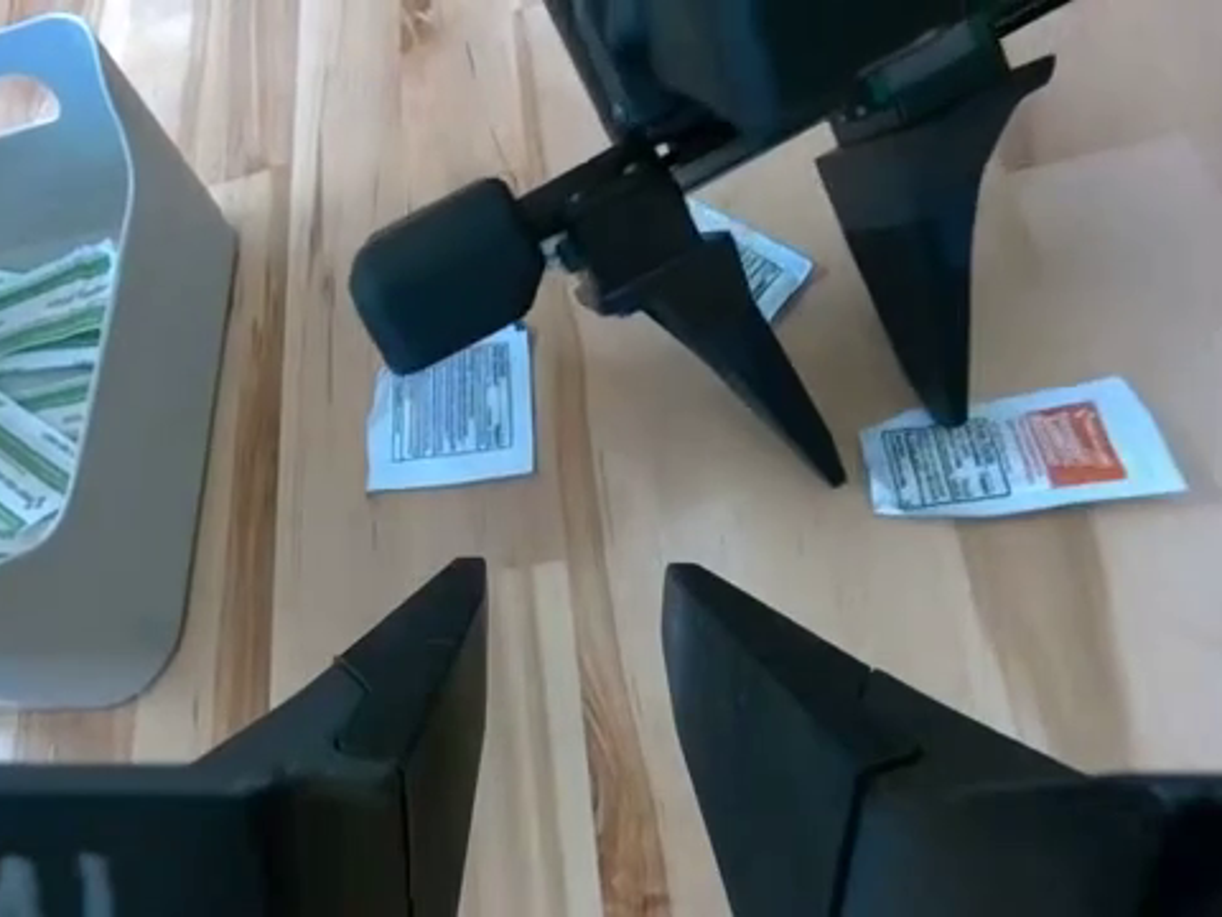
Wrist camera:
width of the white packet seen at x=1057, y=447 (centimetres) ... 2.9
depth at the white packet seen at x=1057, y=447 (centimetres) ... 19.5
